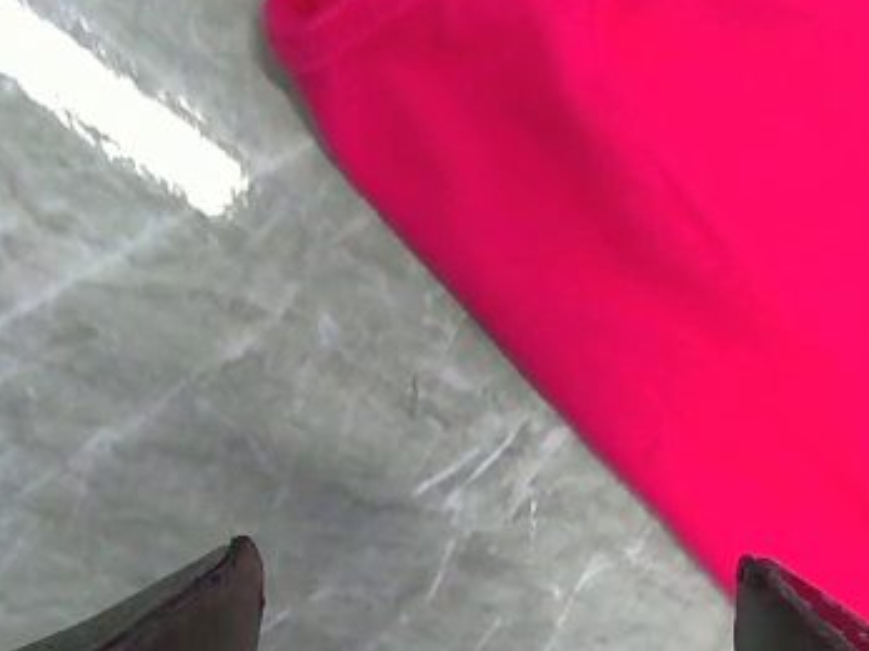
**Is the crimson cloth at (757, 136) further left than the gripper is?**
No.

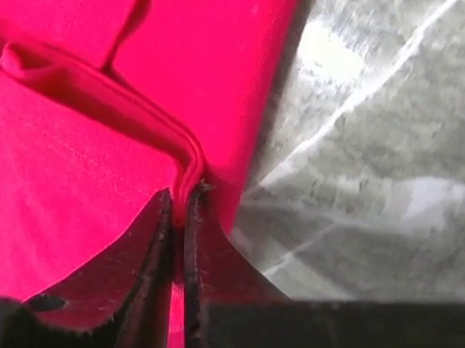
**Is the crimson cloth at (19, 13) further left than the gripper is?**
Yes.

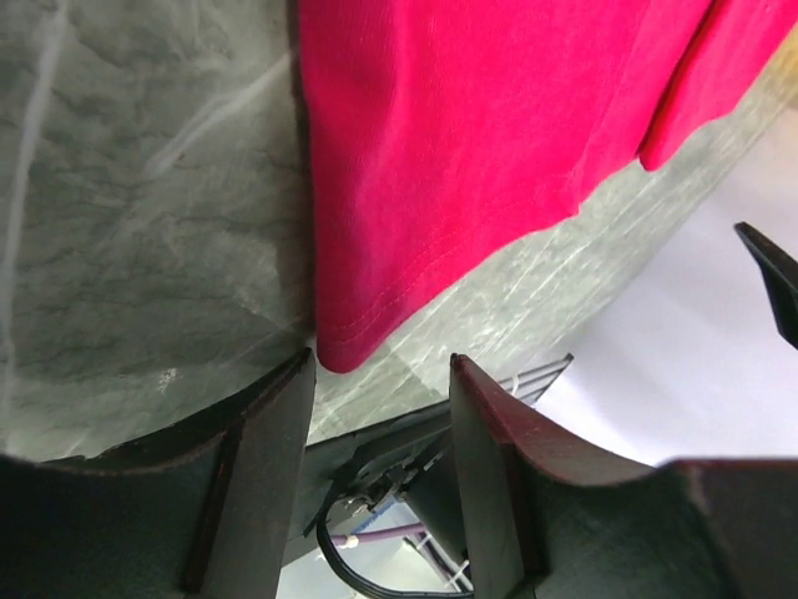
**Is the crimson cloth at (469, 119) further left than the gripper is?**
No.

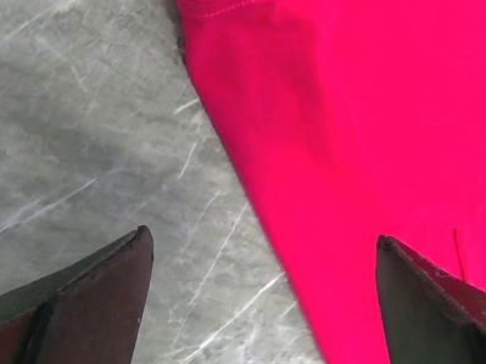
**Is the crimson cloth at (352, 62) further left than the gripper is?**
No.

